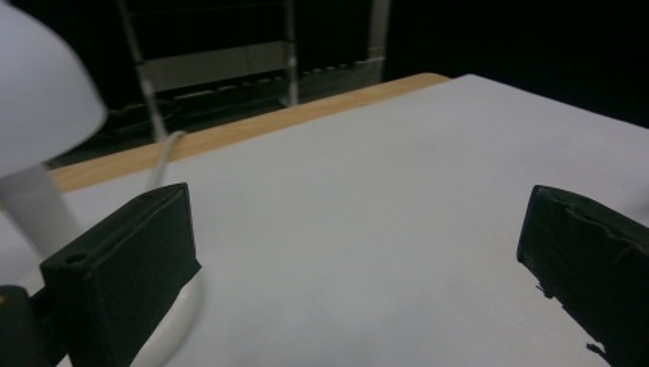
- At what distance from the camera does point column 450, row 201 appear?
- 33.7 centimetres
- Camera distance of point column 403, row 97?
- 55.2 centimetres
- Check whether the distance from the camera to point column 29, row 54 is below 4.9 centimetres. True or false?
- false
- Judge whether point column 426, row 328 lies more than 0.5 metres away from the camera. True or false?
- false
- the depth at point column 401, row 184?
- 35.9 centimetres
